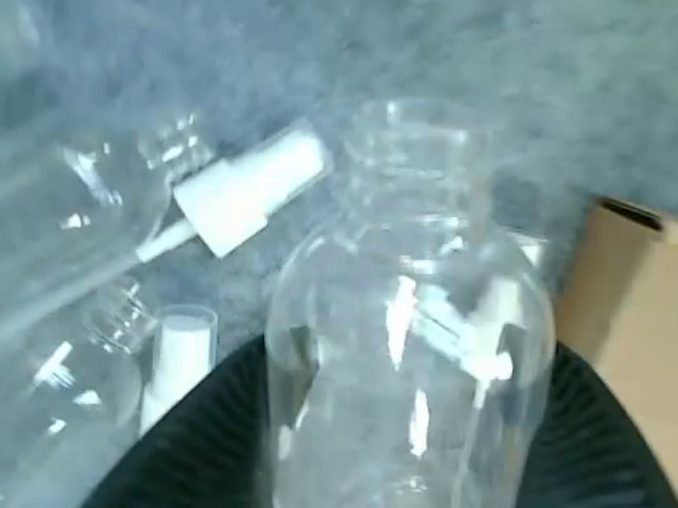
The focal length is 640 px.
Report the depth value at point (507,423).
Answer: Around 9.8 cm
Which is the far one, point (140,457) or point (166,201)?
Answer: Point (166,201)
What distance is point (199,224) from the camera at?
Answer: Around 17.6 cm
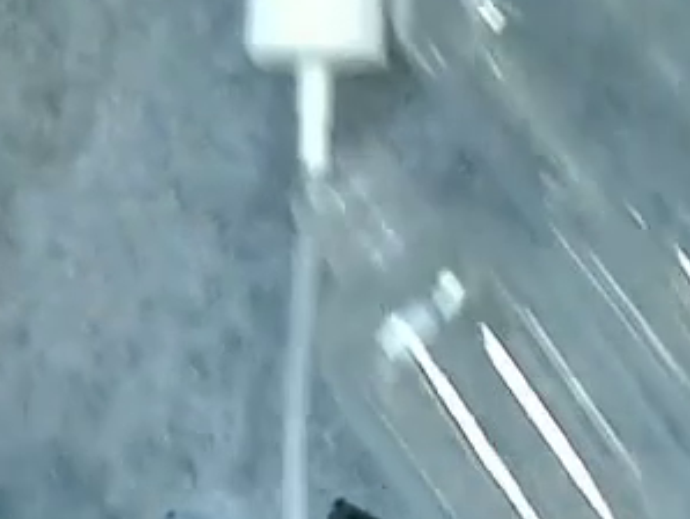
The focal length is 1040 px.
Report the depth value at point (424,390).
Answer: Around 19.5 cm
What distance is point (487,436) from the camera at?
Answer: Around 19.3 cm
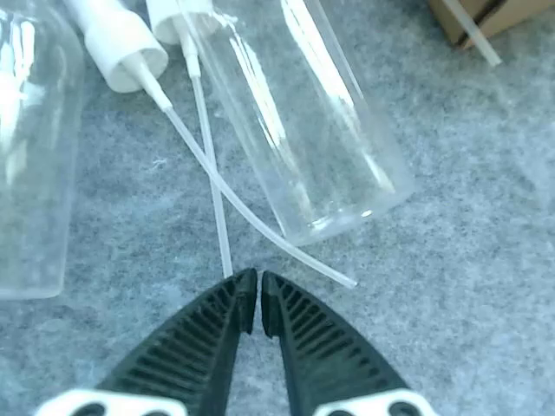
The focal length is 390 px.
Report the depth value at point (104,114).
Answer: Around 14.5 cm
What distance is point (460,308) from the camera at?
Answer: Around 13.5 cm
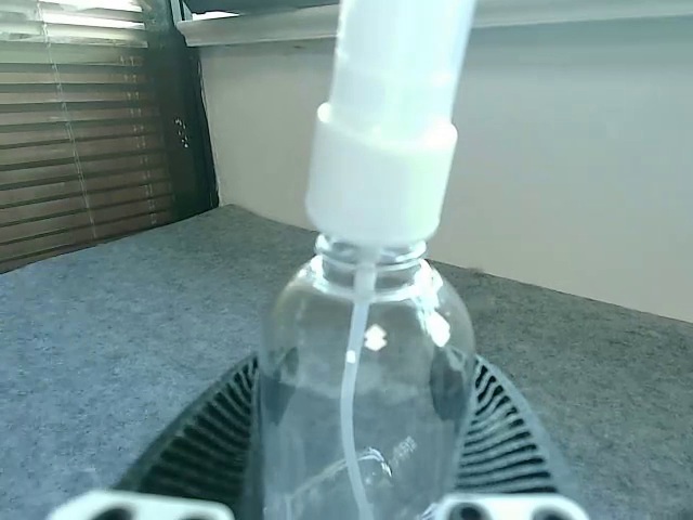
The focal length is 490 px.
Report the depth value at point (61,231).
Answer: Around 69.2 cm
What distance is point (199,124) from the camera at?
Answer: Around 75.9 cm
